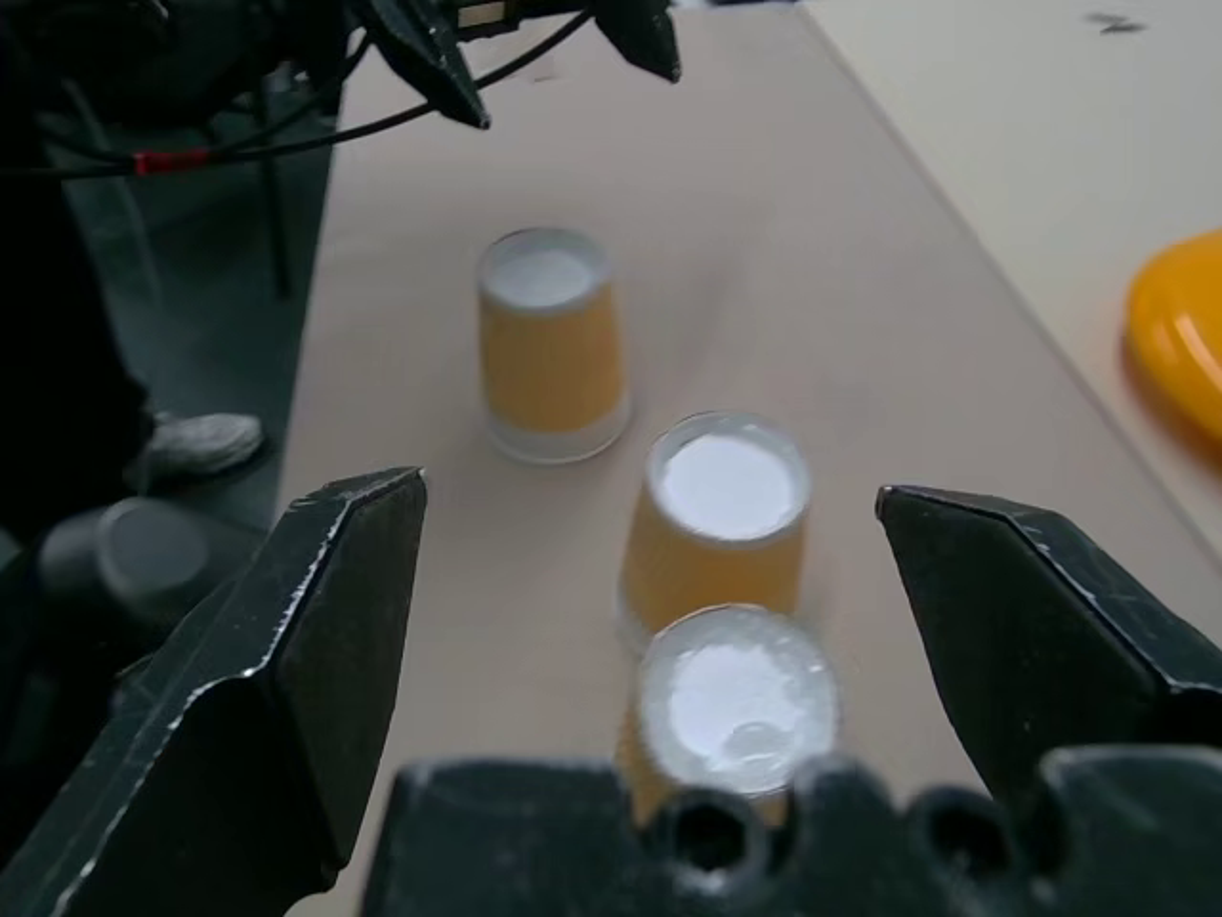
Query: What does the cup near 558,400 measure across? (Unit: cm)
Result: About 6 cm.
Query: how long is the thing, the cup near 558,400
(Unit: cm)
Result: Estimated 10 cm.
